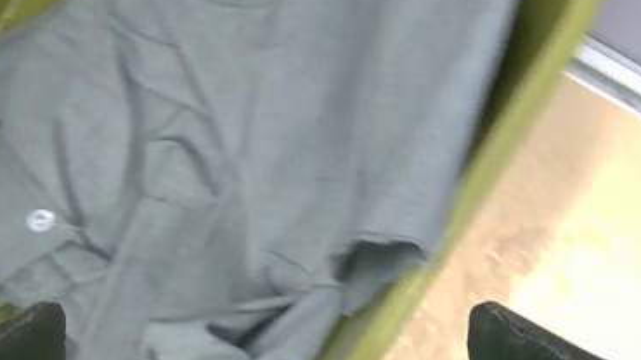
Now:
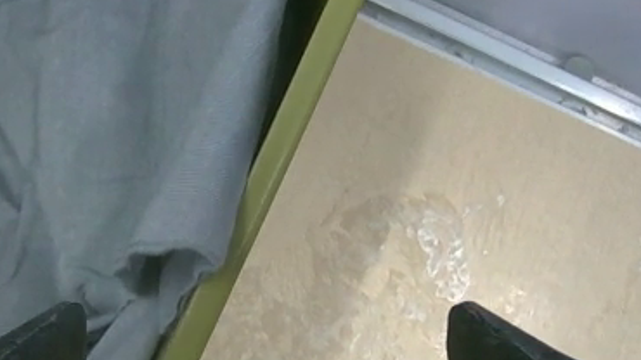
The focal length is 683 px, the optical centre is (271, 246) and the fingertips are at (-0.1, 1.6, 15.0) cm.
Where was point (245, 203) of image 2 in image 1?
[453, 212]
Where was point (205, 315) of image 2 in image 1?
[399, 305]
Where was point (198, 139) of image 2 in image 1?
[420, 152]
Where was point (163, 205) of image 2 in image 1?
[389, 203]
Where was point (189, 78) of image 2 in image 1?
[400, 100]
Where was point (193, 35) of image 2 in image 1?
[406, 63]
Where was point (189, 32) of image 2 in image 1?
[402, 59]
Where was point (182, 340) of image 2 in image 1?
[374, 323]
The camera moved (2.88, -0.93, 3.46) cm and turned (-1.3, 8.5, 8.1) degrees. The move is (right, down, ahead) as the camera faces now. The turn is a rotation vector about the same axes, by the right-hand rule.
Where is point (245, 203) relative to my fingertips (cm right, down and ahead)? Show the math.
In image 1: (453, 212)
Lens distortion: small
Without the rotation = (453, 212) rotated by (1.3, -8.5, -8.1) degrees = (341, 180)
Shift in x = 341 - 245 = 96 px
Pixels from centre = 341 - 271 = 70 px
Depth = (focal length * move right - pixels from centre * move ahead) / shift = (683 * 2.88 - 70 * 3.46) / 96 = (1967.04 - 242.2) / 96 = 1724.84 / 96 = 18.0 cm
Right of the camera = (x - centre x) * depth / focal length = (245 - 271) * 18.0 / 683 = -0.7 cm
Down from the camera = (y - centre y) * depth / focal length = (203 - 246) * 18.0 / 683 = -1.1 cm
Offset = (right, down, depth) - fingertips = (-0.7, -1.1, 18.0) - (-0.1, 1.6, 15.0) = (-0.6, -2.7, 3.0) cm
Between the fingers? no
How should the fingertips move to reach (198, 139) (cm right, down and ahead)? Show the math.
In image 1: (420, 152)
Lens distortion: small
Without the rotation = (420, 152) rotated by (1.3, -8.5, -8.1) degrees = (302, 125)
Shift in x = 302 - 198 = 104 px
Pixels from centre = 302 - 271 = 31 px
Depth = (focal length * move right - pixels from centre * move ahead) / shift = (683 * 2.88 - 31 * 3.46) / 104 = (1967.04 - 107.26) / 104 = 1859.78 / 104 = 17.9 cm
Right of the camera = (x - centre x) * depth / focal length = (198 - 271) * 17.9 / 683 = -1.9 cm
Down from the camera = (y - centre y) * depth / focal length = (139 - 246) * 17.9 / 683 = -2.8 cm
Offset = (right, down, depth) - fingertips = (-1.9, -2.8, 17.9) - (-0.1, 1.6, 15.0) = (-1.8, -4.4, 2.9) cm
Between the fingers? no
